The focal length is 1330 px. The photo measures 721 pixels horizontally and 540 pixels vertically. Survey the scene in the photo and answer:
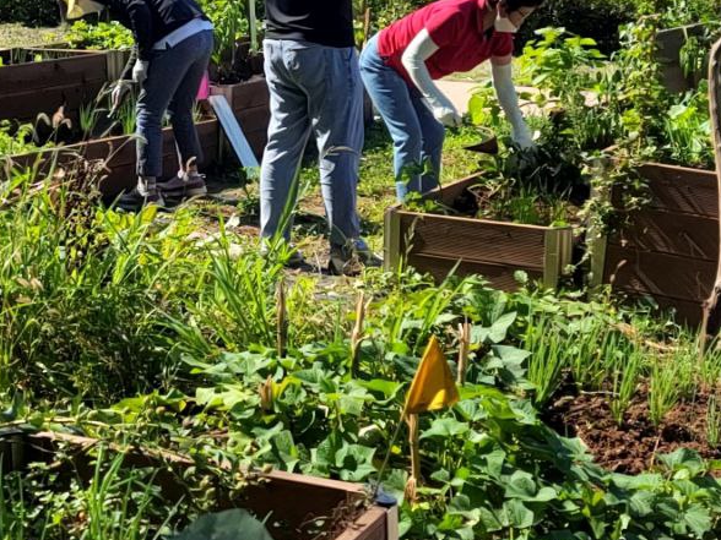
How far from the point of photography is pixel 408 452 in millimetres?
3265

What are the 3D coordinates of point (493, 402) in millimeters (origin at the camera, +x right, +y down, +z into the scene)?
(309, 307, 3201)

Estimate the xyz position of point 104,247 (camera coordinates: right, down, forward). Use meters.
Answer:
(-0.67, -0.06, 3.49)

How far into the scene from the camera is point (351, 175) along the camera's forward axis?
17.2 ft

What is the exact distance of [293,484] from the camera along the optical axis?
2.37m

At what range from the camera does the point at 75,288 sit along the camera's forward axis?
3.01m

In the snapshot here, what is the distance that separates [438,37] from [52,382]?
2936 millimetres

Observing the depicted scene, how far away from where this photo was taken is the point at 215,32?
867 centimetres

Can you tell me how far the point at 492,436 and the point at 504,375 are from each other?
18.2 inches

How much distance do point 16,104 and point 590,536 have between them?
479 centimetres

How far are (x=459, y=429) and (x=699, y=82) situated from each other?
3.81 meters

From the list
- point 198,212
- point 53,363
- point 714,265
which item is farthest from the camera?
point 198,212

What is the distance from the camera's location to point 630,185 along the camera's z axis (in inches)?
189

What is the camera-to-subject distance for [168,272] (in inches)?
142

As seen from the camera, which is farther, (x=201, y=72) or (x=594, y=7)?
(x=594, y=7)

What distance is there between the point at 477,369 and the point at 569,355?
393 mm

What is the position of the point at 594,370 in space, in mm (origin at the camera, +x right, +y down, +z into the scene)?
(678, 289, 3994)

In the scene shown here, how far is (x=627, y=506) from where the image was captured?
10.5 ft

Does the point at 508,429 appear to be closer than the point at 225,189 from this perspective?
Yes

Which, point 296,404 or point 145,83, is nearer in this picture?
point 296,404

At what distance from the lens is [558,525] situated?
3.15 m

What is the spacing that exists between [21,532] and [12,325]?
0.78m

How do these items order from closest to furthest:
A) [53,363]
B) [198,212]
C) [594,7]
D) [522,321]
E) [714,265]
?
[53,363], [522,321], [714,265], [198,212], [594,7]
